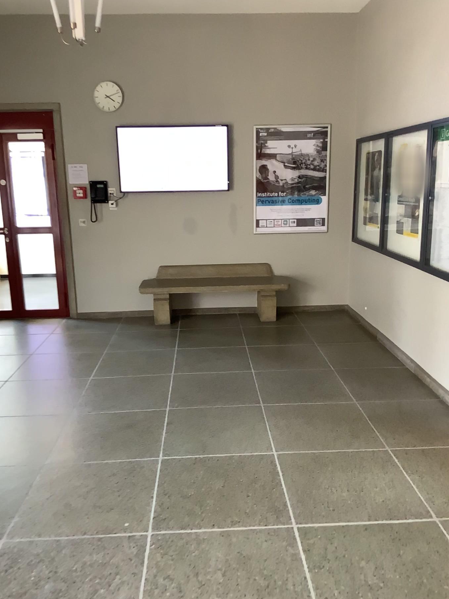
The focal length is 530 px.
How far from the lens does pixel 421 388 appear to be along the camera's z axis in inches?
162

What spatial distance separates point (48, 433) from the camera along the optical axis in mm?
3513

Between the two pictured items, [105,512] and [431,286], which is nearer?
[105,512]

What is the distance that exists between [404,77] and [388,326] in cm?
215

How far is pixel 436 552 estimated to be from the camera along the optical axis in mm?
2368

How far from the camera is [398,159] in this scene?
452 cm

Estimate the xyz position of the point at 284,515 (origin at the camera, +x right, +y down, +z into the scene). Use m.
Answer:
(0.29, 1.05, 2.63)

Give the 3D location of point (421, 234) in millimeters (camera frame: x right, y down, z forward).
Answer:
(1566, -519, 4228)

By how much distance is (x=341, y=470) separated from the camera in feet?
9.86

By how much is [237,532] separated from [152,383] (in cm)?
195

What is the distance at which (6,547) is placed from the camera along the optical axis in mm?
2458

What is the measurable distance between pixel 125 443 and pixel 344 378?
6.12 feet

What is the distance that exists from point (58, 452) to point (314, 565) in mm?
1711

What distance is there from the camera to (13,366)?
15.6 ft

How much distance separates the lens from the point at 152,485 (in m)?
2.91

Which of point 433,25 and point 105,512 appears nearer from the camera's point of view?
point 105,512

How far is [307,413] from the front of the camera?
12.2 feet

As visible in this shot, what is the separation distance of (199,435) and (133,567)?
1.18 metres

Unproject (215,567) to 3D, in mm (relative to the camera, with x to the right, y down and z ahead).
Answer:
(-40, 1143, 2299)

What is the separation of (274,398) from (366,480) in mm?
1163
